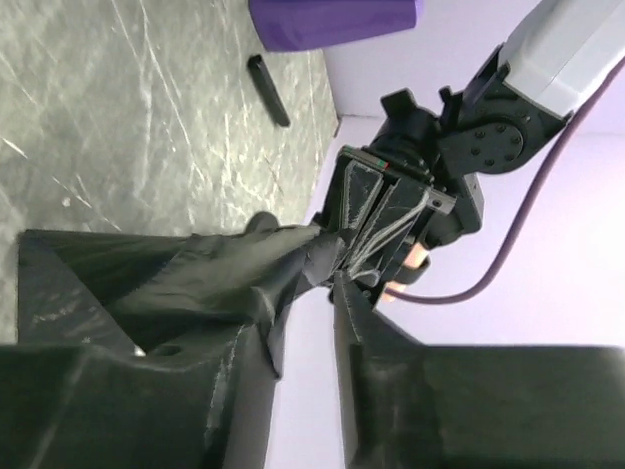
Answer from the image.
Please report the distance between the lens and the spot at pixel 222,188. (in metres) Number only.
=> 0.502
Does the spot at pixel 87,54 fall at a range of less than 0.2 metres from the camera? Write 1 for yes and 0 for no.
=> 0
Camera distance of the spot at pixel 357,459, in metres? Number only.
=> 0.073
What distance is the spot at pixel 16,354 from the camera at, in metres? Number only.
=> 0.034
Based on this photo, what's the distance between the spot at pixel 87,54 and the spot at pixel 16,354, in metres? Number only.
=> 0.335
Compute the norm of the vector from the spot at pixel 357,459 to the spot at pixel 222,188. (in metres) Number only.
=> 0.458
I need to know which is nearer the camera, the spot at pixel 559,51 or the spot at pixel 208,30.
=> spot at pixel 559,51
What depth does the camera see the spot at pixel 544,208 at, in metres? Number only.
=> 0.721
